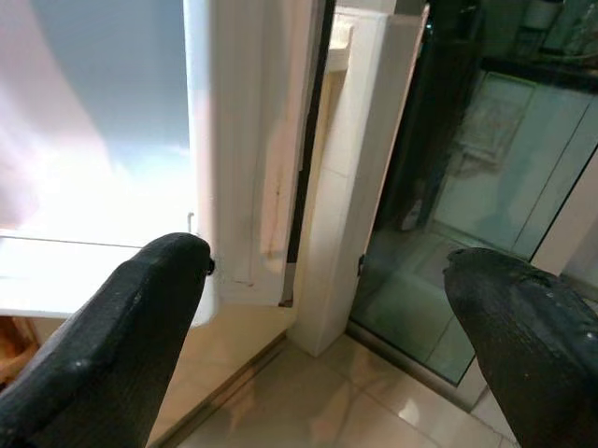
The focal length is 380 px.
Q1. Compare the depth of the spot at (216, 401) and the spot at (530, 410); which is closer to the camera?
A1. It's the spot at (530, 410).

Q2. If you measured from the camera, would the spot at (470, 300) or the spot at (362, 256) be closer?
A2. The closer one is the spot at (470, 300).

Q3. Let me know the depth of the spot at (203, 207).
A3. Roughly 18.7 cm.

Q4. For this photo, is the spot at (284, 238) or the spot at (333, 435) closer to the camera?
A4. The nearer one is the spot at (284, 238).

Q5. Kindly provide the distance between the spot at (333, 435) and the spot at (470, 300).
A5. Looks like 87.5 cm.

